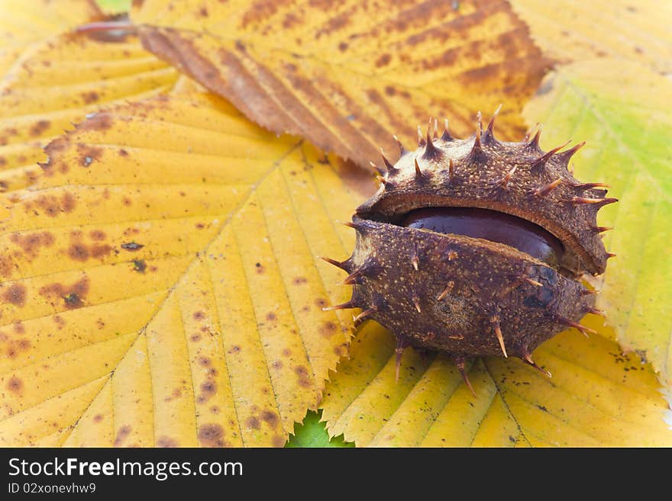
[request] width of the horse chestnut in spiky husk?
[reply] approx. 2.3 inches
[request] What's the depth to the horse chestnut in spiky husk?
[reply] approx. 7.1 inches
